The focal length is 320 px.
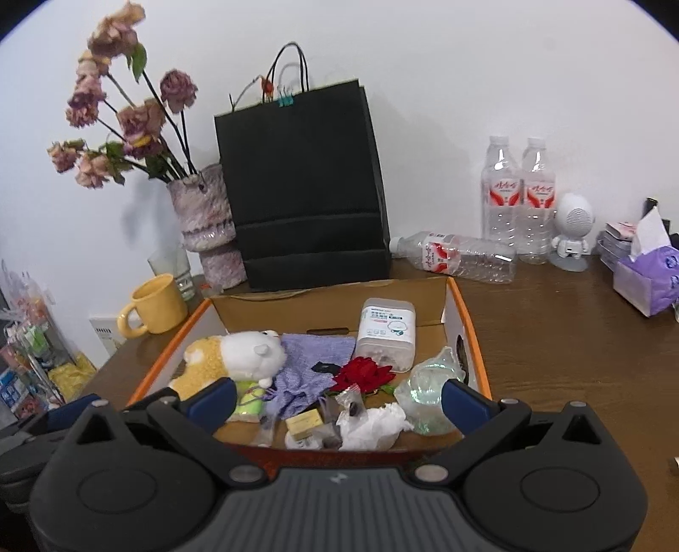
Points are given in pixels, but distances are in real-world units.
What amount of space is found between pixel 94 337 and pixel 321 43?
4.689 feet

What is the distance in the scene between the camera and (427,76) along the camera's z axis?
411 mm

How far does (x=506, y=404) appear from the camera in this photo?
0.280 ft

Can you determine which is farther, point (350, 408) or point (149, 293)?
point (149, 293)

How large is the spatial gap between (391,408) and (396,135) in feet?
1.48

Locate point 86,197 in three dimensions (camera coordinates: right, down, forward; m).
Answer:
(-0.789, -0.339, 0.701)

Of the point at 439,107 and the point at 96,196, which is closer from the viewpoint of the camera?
the point at 439,107

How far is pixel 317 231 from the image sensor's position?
0.50 m

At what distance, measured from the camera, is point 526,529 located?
36mm

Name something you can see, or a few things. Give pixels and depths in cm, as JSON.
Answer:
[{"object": "purple cloth", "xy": [312, 360], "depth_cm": 37.5}, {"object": "black paper bag", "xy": [300, 191], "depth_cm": 46.7}, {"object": "white plastic jar", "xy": [388, 333], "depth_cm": 33.4}, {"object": "orange cardboard box", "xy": [469, 326], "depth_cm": 27.8}, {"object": "white figurine", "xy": [570, 232], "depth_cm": 43.6}, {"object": "red fabric flower", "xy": [363, 373], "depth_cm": 30.5}]

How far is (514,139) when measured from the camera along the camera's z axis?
16.96 inches

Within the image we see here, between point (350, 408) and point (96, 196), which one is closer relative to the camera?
point (350, 408)

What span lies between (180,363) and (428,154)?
50.5 centimetres

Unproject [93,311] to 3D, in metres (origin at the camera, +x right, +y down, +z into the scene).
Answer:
(-1.008, 0.021, 1.004)

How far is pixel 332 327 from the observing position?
1.380 ft

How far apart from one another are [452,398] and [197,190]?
1.765 feet

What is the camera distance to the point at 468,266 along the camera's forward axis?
18.64 inches

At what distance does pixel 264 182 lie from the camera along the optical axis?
470mm
